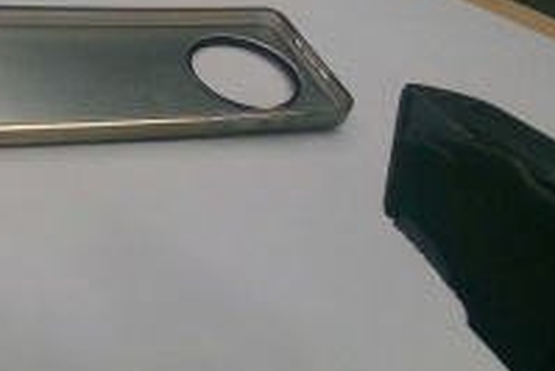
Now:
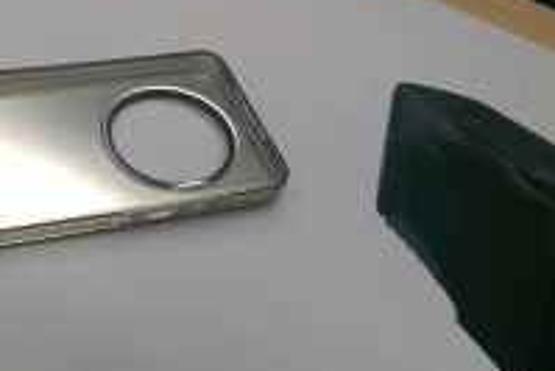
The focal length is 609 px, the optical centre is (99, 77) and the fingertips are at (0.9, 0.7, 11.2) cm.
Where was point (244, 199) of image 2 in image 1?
[314, 119]
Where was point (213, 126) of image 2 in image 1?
[278, 69]
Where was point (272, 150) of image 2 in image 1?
[335, 85]
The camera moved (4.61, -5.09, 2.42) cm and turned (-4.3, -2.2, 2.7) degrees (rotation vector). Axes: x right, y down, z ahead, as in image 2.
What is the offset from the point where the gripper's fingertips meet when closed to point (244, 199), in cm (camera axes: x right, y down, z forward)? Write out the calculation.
Match in image 1: (314, 119)
Lens distortion: small
Without the rotation = (314, 119) rotated by (4.3, 2.2, -2.7) degrees = (341, 63)
Disparity in y = 63 − 199 = -136 px
Pixels from centre = 63 − 77 = -14 px
Depth = (focal length × move down − pixels from centre × move ahead) ÷ disparity = (609 × (-5.09) − (-14) × 2.42) ÷ (-136) = (-3099.81 − (-33.88)) ÷ (-136) = -3065.93 ÷ (-136) = 22.5 cm
Right of the camera = (x − centre x) × depth ÷ focal length = (244 − 99) × 22.5 ÷ 609 = 5.4 cm
Down from the camera = (y − centre y) × depth ÷ focal length = (199 − 77) × 22.5 ÷ 609 = 4.5 cm
Offset = (right, down, depth) − fingertips = (5.4, 4.5, 22.5) − (0.9, 0.7, 11.2) = (4.5, 3.8, 11.3) cm
Between the fingers? no
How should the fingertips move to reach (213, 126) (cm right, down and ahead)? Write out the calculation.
Match in image 1: (278, 69)
Lens distortion: small
Without the rotation = (278, 69) rotated by (4.3, 2.2, -2.7) degrees = (303, 14)
Disparity in y = 14 − 126 = -112 px
Pixels from centre = 14 − 77 = -63 px
Depth = (focal length × move down − pixels from centre × move ahead) ÷ disparity = (609 × (-5.09) − (-63) × 2.42) ÷ (-112) = (-3099.81 − (-152.46)) ÷ (-112) = -2947.35 ÷ (-112) = 26.3 cm
Right of the camera = (x − centre x) × depth ÷ focal length = (213 − 99) × 26.3 ÷ 609 = 4.9 cm
Down from the camera = (y − centre y) × depth ÷ focal length = (126 − 77) × 26.3 ÷ 609 = 2.1 cm
Offset = (right, down, depth) − fingertips = (4.9, 2.1, 26.3) − (0.9, 0.7, 11.2) = (4.0, 1.4, 15.1) cm
Between the fingers? no
